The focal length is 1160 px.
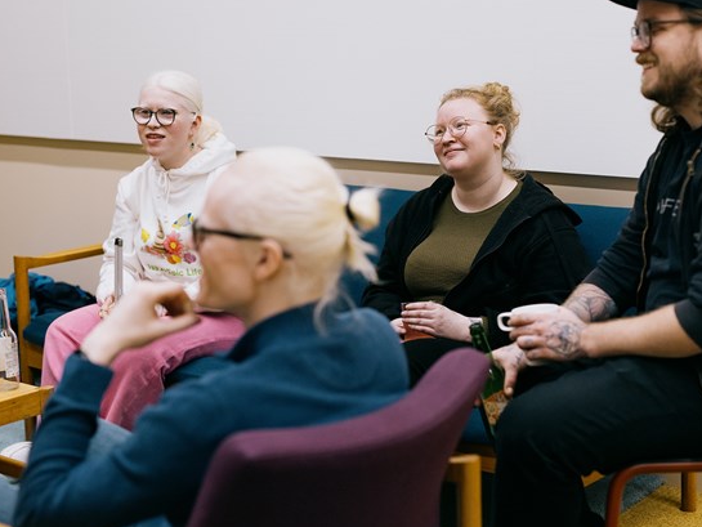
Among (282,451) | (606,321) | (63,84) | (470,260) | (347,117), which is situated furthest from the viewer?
(63,84)

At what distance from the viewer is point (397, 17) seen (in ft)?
11.8

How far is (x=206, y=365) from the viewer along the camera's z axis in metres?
3.18

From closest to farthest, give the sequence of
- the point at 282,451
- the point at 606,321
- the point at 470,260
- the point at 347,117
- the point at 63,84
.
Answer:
1. the point at 282,451
2. the point at 606,321
3. the point at 470,260
4. the point at 347,117
5. the point at 63,84

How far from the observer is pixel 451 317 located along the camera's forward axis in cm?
299

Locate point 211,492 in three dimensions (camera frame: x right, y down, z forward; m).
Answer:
(-0.17, 0.27, 1.39)

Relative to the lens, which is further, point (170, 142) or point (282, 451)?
point (170, 142)

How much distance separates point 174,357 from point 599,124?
1.35 m

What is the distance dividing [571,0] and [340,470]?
2.17 m

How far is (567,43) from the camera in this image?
3.28 meters

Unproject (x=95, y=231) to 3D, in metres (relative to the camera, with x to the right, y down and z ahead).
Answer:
(-1.01, -0.13, 4.61)

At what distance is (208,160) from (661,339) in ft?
5.79

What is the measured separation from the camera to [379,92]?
3.68m

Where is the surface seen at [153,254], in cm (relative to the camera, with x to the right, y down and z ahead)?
(-61, -3, 362)

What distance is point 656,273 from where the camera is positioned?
2.42m

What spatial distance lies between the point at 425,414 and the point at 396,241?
5.88ft

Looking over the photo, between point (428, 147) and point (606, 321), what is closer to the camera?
point (606, 321)

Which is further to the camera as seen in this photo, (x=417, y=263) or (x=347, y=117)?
(x=347, y=117)

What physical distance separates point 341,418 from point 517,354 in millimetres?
1089

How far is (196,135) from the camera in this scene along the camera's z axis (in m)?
3.62

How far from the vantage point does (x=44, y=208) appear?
15.7 ft

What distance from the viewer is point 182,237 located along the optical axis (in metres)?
3.55

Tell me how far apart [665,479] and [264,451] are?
234 cm
